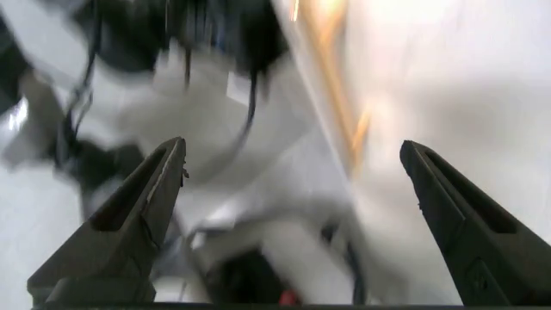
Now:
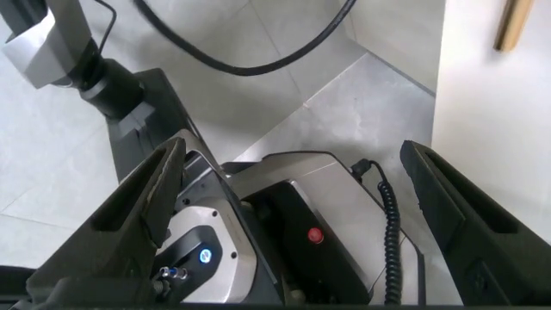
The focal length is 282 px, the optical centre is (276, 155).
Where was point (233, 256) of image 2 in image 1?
out of view
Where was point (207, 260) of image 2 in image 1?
out of view
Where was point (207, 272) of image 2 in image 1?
out of view
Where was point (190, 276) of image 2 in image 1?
out of view
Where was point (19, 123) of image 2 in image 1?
out of view
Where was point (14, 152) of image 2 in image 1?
out of view
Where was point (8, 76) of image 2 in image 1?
out of view
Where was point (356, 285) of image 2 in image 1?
out of view
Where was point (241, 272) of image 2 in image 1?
out of view
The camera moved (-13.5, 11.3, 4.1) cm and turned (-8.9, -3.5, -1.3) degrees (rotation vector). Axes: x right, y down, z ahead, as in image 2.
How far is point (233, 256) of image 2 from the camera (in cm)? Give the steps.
In image 1: out of view, so can't triangulate
Depth ≈ 34.3 cm
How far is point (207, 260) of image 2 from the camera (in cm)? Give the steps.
In image 1: out of view, so can't triangulate
Depth ≈ 35.6 cm
